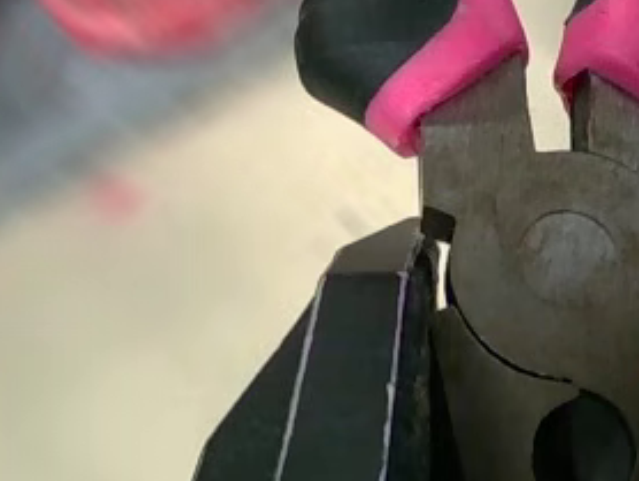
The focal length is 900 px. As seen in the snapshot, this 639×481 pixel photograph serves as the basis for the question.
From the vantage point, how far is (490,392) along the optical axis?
7.5 centimetres

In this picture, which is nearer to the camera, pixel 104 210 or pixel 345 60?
pixel 345 60

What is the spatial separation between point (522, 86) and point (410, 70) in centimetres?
1.1

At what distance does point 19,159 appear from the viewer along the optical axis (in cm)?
17.7

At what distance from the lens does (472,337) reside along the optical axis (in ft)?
0.253

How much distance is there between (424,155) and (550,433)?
2.8 centimetres

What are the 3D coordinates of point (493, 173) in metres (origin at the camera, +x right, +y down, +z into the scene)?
(0.016, -0.006, 0.083)

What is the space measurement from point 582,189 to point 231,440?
39 mm

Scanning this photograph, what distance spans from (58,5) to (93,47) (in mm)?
11

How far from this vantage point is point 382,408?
2.54 inches

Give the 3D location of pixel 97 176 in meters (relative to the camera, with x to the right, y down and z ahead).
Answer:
(-0.043, -0.013, 0.186)

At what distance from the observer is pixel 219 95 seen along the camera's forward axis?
0.190m

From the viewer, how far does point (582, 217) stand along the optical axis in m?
0.080

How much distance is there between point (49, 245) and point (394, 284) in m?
0.119

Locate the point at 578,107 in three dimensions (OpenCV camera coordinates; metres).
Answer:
(0.026, -0.013, 0.087)

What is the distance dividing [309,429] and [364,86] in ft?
0.112

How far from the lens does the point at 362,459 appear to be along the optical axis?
0.202 feet

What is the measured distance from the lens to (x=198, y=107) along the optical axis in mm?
188

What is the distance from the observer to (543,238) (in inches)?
3.14
